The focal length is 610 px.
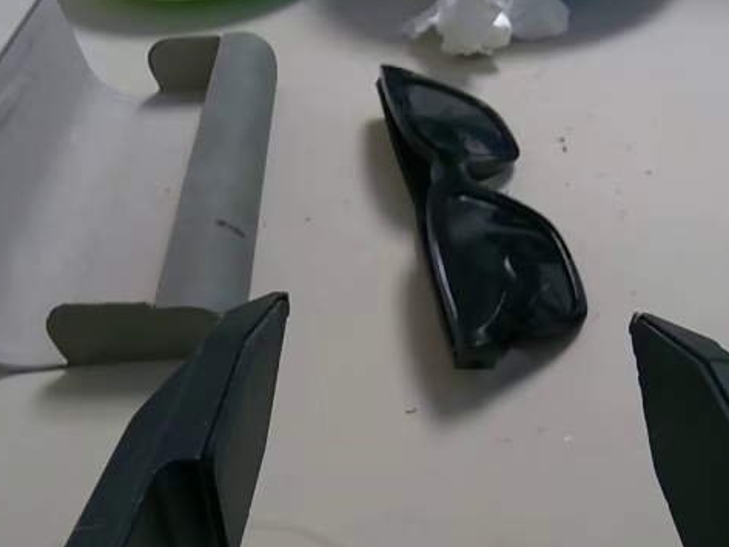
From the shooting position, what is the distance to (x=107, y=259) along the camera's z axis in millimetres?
241

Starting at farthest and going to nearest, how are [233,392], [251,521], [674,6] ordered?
[674,6]
[251,521]
[233,392]

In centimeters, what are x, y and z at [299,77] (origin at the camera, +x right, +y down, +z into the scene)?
(-3.3, -10.0, 31.8)

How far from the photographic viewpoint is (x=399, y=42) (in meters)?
0.334

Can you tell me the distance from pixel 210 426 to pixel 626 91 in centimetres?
27.7

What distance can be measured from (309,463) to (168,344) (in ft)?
0.202

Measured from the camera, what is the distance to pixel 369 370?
204 mm

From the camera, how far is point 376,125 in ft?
0.950

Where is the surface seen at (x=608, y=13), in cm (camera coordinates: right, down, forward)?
(13.6, -14.6, 33.7)

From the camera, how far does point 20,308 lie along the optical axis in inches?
8.84

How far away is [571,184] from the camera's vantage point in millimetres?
254

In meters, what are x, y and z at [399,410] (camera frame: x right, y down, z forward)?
(0.011, 0.044, 0.193)

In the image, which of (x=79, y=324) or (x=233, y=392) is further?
(x=79, y=324)

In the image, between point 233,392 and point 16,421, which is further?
point 16,421

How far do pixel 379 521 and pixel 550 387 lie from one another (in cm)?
6.9

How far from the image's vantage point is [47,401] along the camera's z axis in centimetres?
20.6

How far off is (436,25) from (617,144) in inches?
4.35

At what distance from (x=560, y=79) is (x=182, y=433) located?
278mm

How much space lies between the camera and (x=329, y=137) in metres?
0.285

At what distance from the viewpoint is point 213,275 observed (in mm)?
198

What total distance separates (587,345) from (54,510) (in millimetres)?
174

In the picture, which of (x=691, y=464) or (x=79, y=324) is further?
(x=79, y=324)

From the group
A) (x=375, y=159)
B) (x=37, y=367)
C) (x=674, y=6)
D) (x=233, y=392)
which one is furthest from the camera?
(x=674, y=6)
